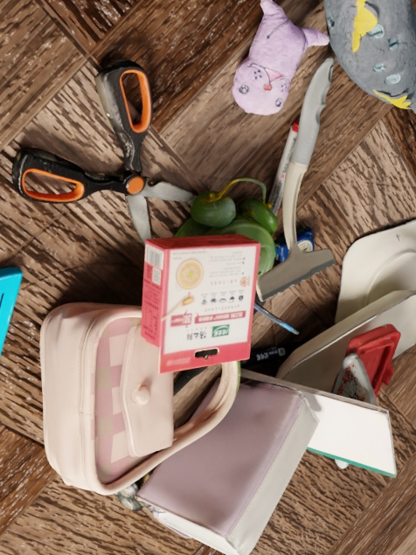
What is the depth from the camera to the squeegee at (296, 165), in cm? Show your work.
Opposite edges: (331, 57), (277, 293)
Real span across the line of sight ≈ 26.7 cm
Apparent span = √((331 − 277)² + (293 − 57)²) = 242 px
Focal length ≈ 800 px
Depth = focal length × real span / apparent span = 800 × 26.7 / 242 = 88.3 cm
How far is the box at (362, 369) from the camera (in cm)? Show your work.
Opposite edges: (386, 324), (359, 401)
Real span across the line of sight ≈ 11.1 cm
Apparent span = √((386 − 359)² + (401 − 324)²) = 82 px
Depth = focal length × real span / apparent span = 800 × 11.1 / 82 = 108.3 cm
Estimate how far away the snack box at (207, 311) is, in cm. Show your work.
Opposite edges: (198, 236), (198, 367)
Real span across the line of sight ≈ 13.2 cm
Apparent span = 367 − 236 = 131 px
Depth = focal length × real span / apparent span = 800 × 13.2 / 131 = 80.6 cm
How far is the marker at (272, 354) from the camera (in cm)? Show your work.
Opposite edges: (241, 364), (303, 341)
Real span across the line of sight ≈ 8.7 cm
Apparent span = √((303 − 241)² + (364 − 341)²) = 66 px
Depth = focal length × real span / apparent span = 800 × 8.7 / 66 = 105.5 cm
